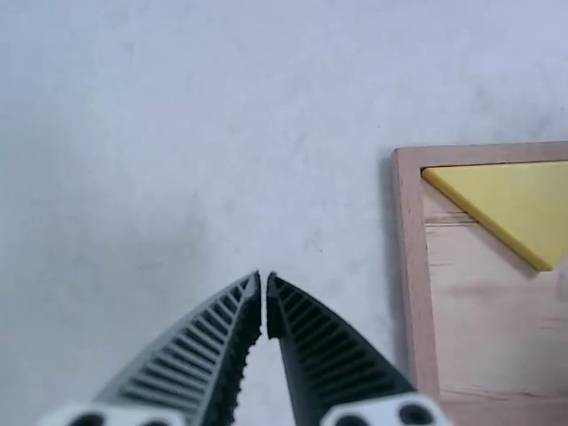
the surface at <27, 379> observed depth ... 16.8cm
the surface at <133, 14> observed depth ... 19.0cm
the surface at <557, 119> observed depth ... 18.2cm
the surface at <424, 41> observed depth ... 18.8cm
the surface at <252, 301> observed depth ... 12.3cm
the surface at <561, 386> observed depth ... 16.5cm
